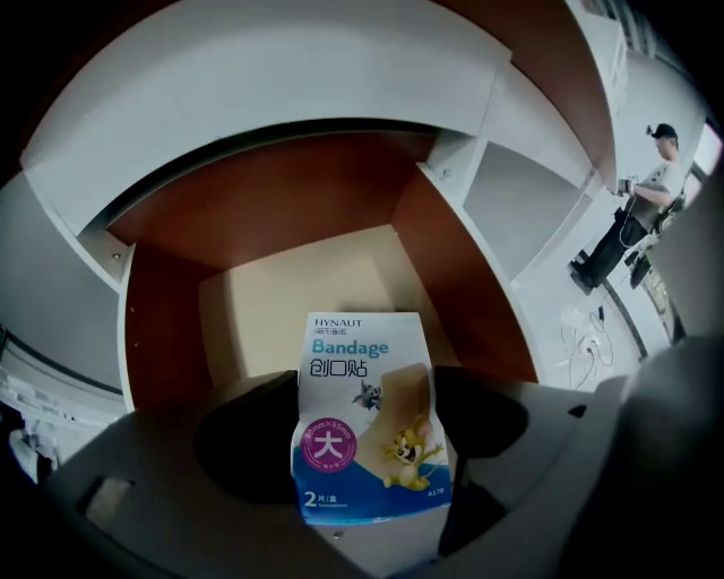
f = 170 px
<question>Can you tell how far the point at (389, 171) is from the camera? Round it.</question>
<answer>14 centimeters.</answer>
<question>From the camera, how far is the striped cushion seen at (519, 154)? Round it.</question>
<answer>No striped cushion in view, so I can't say.</answer>
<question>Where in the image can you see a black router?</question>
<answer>This image doesn't seem to have a black router in it.</answer>
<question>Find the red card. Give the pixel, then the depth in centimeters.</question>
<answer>No red card in view, so I can't say.</answer>
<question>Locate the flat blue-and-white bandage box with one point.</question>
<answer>(365, 353)</answer>
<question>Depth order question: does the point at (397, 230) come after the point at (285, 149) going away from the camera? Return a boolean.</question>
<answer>True</answer>
